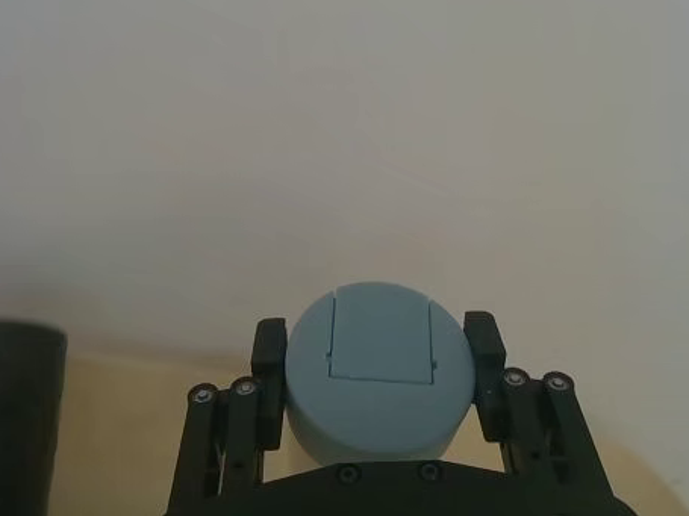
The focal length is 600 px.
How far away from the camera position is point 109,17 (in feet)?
0.547

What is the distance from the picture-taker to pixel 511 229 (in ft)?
0.700

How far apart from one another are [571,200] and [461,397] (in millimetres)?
93

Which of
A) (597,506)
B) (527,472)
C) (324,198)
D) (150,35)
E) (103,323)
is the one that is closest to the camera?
(597,506)

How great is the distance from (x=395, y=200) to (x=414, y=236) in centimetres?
1.7

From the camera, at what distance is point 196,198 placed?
0.680 feet

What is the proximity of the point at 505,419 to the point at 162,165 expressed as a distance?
0.437ft

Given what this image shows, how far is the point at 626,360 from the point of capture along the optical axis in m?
0.260

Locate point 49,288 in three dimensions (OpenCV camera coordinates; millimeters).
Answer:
(-116, 12, 235)

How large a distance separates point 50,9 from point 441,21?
4.39 inches

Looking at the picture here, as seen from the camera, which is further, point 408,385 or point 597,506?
point 408,385

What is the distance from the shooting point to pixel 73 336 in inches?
9.84

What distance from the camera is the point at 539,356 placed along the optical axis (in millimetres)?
255

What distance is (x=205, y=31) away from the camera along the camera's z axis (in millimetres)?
168

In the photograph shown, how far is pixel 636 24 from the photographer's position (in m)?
0.167

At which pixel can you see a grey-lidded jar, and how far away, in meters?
(380, 369), 0.151 meters

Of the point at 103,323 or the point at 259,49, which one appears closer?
the point at 259,49

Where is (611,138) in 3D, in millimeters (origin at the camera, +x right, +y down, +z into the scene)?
(87, -39, 190)
